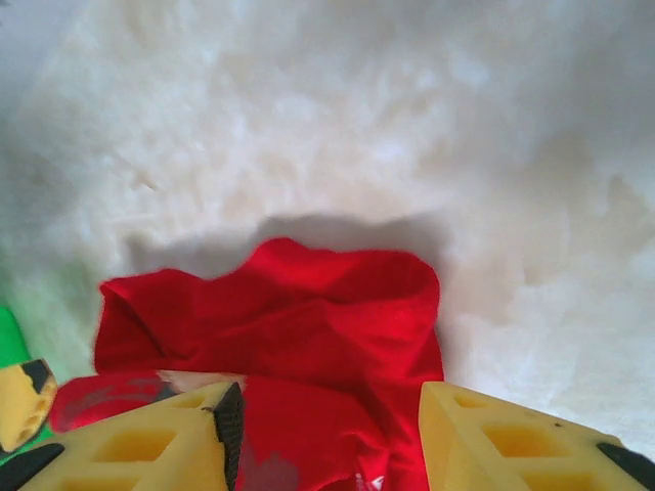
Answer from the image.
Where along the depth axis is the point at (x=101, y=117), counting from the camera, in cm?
Depth: 25.7 centimetres.
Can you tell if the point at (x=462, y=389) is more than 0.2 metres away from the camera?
No.
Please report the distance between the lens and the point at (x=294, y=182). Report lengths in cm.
About 17.9 centimetres.
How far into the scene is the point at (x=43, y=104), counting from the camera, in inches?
Roughly 11.8 inches from the viewpoint.
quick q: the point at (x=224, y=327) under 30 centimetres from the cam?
Yes.
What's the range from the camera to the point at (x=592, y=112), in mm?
Estimated at 112 millimetres.
